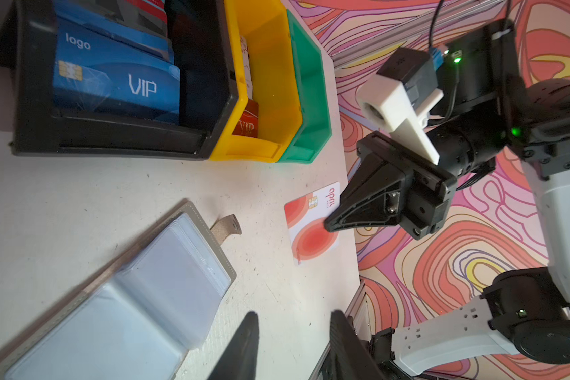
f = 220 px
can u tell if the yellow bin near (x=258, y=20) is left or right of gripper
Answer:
left
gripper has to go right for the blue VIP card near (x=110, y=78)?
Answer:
Nope
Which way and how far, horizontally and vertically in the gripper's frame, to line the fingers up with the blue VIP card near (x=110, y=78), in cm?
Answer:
12.9 left, then 8.7 up
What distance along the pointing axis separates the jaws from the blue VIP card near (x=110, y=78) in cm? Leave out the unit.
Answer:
11.8
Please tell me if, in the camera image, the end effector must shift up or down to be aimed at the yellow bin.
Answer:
up
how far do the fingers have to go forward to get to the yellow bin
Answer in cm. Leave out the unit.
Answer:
28.7
